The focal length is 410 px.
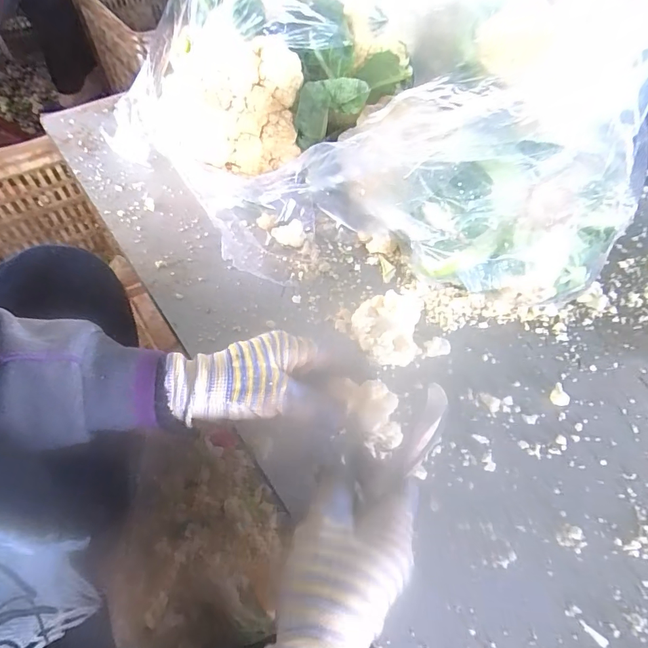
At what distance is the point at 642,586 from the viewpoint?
0.298 m

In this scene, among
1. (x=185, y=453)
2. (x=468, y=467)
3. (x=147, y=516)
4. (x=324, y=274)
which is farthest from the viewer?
(x=185, y=453)

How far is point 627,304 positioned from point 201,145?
477 mm

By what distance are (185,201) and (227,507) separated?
0.403 metres

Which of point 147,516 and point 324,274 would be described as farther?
point 147,516

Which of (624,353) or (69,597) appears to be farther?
(624,353)

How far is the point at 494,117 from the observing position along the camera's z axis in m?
0.320

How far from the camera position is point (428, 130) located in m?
0.342

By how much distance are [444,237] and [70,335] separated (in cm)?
30.3

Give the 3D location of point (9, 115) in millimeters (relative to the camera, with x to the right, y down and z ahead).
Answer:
(-929, -613, 1134)

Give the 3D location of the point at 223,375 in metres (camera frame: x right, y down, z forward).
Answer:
(-0.070, 0.036, 0.279)

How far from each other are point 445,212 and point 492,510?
0.243m

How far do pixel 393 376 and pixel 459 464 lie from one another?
90 mm

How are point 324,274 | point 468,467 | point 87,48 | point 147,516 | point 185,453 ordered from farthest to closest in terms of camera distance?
point 87,48 → point 185,453 → point 147,516 → point 324,274 → point 468,467

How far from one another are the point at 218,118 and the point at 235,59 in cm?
6.3

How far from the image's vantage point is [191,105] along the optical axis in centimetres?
43.7

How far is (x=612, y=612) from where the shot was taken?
288mm

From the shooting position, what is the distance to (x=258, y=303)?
41.1 cm

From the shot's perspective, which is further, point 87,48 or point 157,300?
point 87,48

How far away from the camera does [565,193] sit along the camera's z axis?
0.326 m

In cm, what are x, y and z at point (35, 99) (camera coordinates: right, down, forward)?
(-87.5, -68.0, 117.0)

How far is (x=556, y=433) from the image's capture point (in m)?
0.357

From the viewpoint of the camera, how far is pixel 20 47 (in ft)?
4.150
